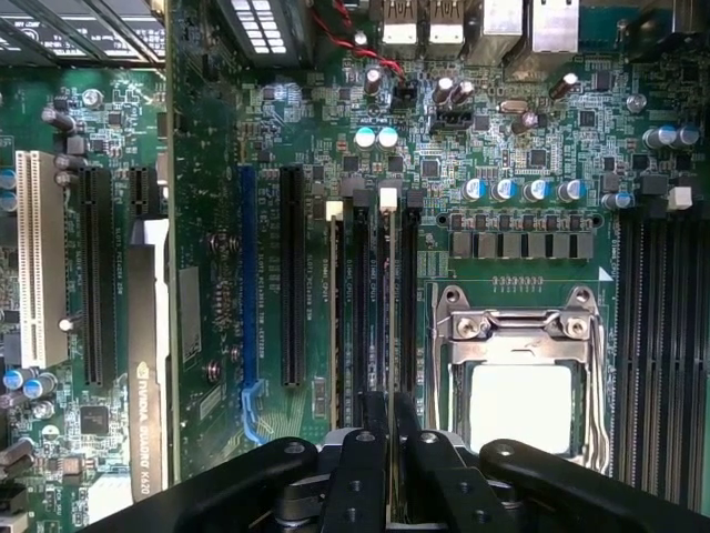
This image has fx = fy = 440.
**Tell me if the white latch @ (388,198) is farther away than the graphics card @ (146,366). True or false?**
true

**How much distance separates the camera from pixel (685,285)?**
7.3 in

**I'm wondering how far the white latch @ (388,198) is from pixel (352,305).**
1.9 in

